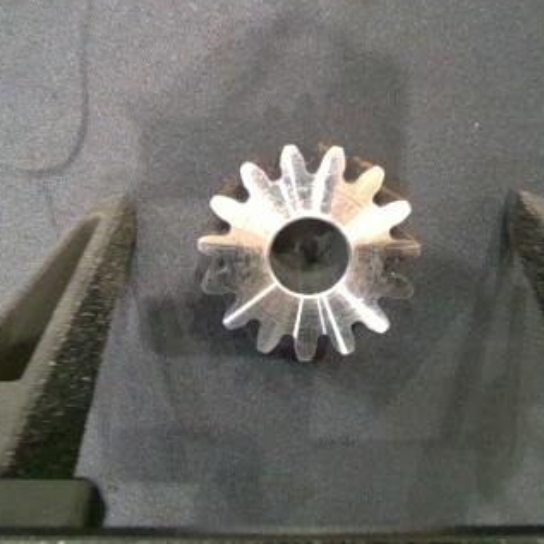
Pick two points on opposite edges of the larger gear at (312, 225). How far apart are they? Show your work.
True span ≈ 3.5 cm
Edges: (291, 335), (327, 151)
Apparent span = sqrt((327 - 291)^2 + (335 - 151)^2) = 187 px
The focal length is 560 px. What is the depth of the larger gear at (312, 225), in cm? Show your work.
Distance from the camera = focal length * true span / apparent span = 560 * 3.5 / 187 = 10.5 cm
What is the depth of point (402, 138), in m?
0.125
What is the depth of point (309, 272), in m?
0.108
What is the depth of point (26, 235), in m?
0.130
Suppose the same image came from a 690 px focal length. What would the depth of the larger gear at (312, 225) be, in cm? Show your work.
Distance from the camera = focal length * true span / apparent span = 690 * 3.5 / 187 = 12.9 cm
